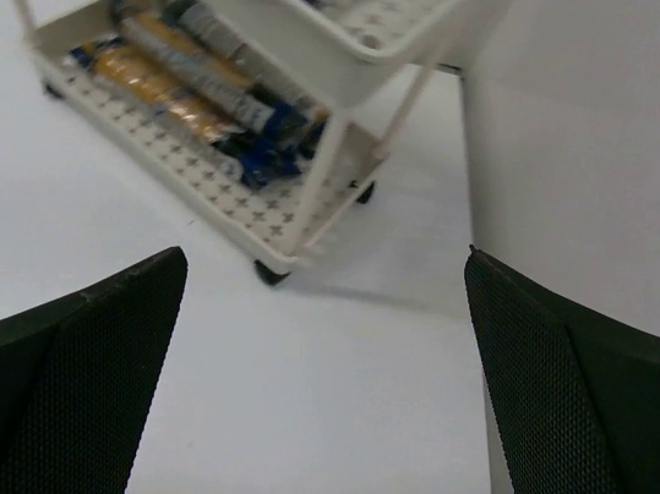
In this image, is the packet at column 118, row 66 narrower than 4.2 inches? Yes.
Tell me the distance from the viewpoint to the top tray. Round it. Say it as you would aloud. Thirteen inches.
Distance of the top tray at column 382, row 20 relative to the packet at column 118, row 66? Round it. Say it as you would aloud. Thirteen inches.
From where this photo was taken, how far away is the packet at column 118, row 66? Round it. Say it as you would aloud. Twenty-one inches.
